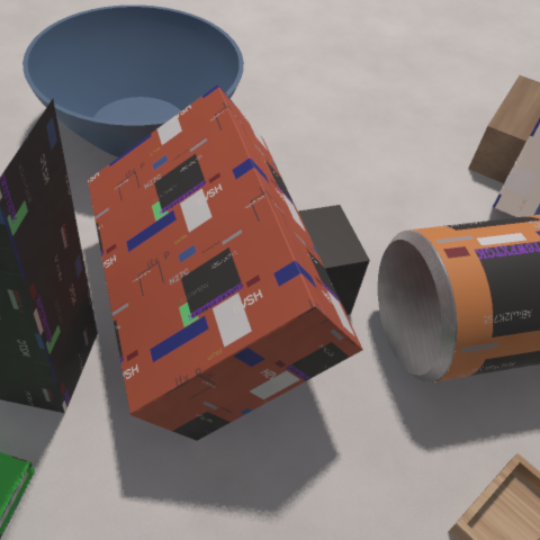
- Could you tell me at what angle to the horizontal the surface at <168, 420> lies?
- 90 degrees
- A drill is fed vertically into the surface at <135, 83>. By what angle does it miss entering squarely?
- 51 degrees
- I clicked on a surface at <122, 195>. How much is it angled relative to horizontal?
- 36 degrees
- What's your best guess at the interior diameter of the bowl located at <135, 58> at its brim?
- 5 inches
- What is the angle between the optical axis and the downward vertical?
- 41 degrees
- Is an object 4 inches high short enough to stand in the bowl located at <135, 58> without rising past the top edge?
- no
